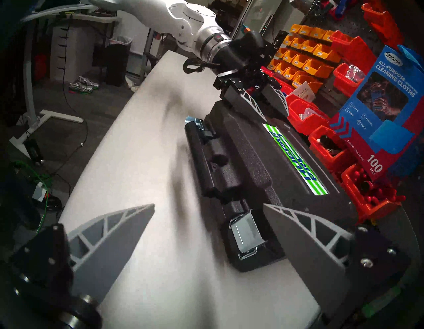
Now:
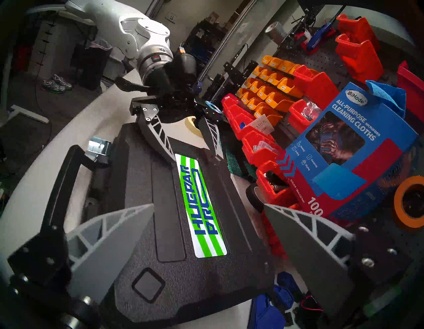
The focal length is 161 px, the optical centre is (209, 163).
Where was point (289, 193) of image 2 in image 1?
[347, 154]
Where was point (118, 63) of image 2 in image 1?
[140, 56]
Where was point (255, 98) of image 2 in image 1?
[291, 68]
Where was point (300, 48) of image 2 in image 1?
[328, 15]
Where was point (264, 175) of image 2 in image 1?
[318, 140]
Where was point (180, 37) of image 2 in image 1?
hidden
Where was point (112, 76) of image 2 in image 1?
[136, 70]
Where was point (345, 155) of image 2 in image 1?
[395, 112]
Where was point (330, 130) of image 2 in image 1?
[378, 89]
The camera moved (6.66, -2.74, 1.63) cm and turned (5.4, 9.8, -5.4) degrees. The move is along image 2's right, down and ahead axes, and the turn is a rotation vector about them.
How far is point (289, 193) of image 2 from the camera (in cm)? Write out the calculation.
Same point in image 1: (347, 154)
Lens distortion: too large to triangulate
Depth by eye ≈ 34.9 cm
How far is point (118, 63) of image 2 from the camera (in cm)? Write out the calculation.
Same point in image 1: (140, 56)
Lens distortion: too large to triangulate
Depth by eye ≈ 208.3 cm
